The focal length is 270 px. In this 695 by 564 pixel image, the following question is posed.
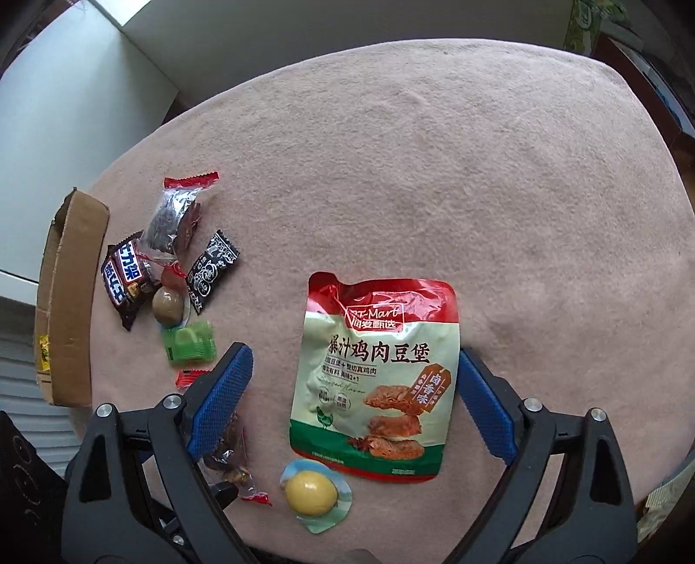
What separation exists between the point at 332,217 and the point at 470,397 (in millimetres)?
112

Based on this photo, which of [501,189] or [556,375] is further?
[501,189]

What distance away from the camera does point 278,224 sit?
15.3cm

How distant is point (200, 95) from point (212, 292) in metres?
0.77

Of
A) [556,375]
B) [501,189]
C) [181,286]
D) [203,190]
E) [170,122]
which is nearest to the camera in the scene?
[556,375]

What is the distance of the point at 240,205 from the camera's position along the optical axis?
0.539ft

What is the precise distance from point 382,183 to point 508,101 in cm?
11.6

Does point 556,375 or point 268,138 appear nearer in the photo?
point 556,375

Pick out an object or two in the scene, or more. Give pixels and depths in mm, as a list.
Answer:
- chicken pouch (373, 377): 105 mm

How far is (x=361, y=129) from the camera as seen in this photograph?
0.507 ft

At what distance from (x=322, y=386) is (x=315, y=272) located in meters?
0.06

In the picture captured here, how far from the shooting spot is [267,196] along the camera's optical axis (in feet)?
0.53

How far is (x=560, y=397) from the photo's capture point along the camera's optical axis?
90mm

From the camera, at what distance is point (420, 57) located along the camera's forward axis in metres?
0.16

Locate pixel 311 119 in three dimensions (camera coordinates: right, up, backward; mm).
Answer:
(-27, 111, -168)

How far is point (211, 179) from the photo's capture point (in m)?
0.16

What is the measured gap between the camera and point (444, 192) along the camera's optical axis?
0.13 meters

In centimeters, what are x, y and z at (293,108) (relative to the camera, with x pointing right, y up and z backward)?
(-4.3, 12.8, -17.6)
